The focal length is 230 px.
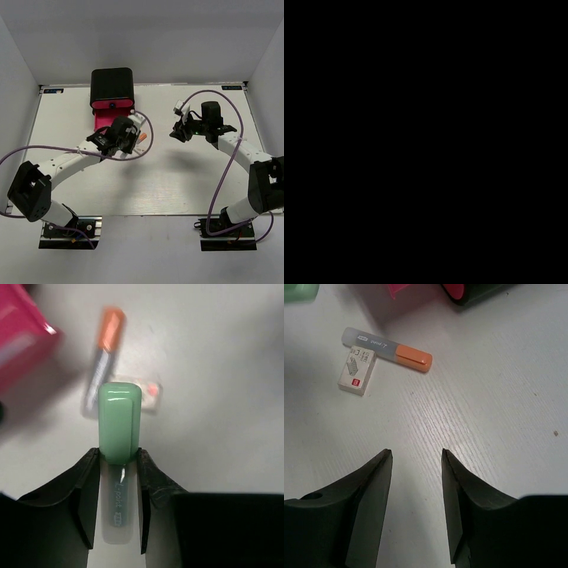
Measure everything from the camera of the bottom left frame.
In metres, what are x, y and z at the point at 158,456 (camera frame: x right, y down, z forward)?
(0.019, 0.035, 0.268)

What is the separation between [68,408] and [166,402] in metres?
0.112

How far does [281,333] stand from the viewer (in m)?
0.263

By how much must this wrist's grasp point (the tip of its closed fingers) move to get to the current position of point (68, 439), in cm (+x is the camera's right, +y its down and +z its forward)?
(-7.1, -0.2, 11.6)

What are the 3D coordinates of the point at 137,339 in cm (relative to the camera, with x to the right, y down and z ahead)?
(-0.6, -9.6, 25.9)

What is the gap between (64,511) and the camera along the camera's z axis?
6.2 centimetres

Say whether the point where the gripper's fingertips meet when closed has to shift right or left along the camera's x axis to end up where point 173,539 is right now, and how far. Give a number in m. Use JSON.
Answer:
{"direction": "right", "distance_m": 0.021}

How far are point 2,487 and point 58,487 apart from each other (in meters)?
0.237

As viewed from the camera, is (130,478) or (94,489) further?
(130,478)

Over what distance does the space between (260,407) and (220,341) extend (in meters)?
0.086

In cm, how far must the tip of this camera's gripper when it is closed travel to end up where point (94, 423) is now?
12.4

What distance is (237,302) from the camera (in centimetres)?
25.9

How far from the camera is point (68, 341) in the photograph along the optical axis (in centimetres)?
25.8

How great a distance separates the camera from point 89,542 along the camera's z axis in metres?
0.097

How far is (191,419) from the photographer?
26.6cm

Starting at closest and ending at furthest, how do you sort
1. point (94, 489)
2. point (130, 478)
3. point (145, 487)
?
point (145, 487) < point (94, 489) < point (130, 478)

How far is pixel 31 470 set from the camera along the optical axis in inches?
10.48

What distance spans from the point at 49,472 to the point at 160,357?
0.184 meters

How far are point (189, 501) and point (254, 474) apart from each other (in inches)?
10.65

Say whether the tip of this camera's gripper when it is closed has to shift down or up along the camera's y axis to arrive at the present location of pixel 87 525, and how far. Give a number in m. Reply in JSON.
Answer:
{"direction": "down", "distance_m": 0.023}

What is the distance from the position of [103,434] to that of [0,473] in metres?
0.212

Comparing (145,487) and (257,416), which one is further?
(257,416)

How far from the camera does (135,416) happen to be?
0.121 metres

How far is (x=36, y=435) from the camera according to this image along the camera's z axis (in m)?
0.264

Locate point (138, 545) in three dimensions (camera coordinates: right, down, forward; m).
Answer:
(-0.004, 0.141, 0.272)

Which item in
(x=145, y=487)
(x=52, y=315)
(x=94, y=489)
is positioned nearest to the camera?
(x=145, y=487)

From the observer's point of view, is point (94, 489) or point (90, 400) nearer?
point (94, 489)
